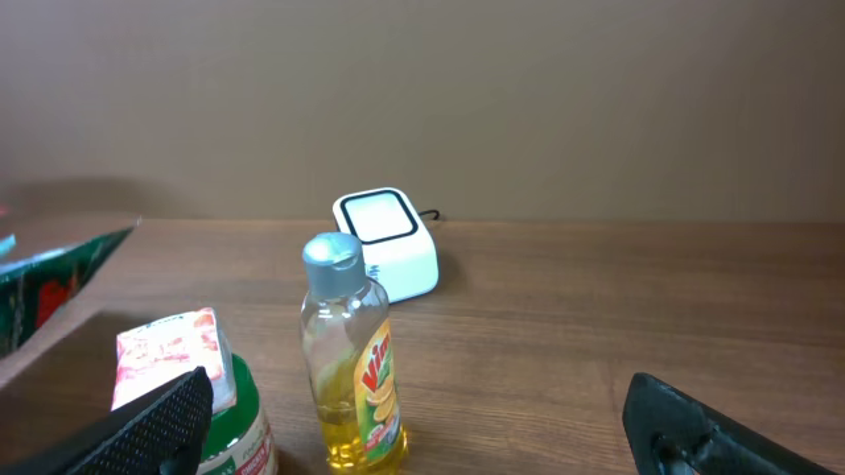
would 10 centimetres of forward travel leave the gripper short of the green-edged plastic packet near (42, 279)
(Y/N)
Y
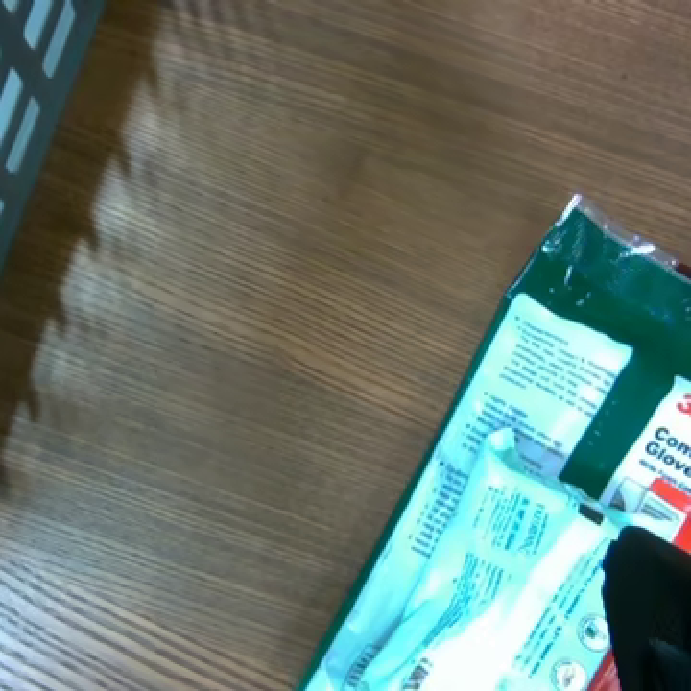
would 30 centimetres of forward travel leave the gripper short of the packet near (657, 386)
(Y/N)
N
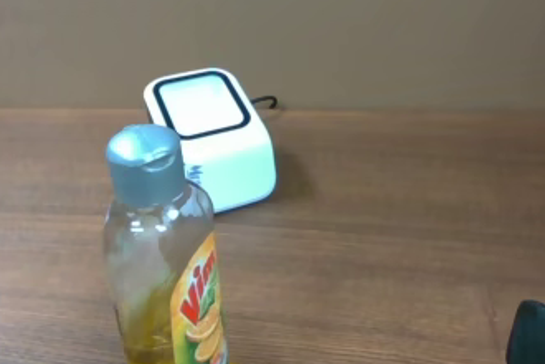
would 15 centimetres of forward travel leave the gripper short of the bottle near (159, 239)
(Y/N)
N
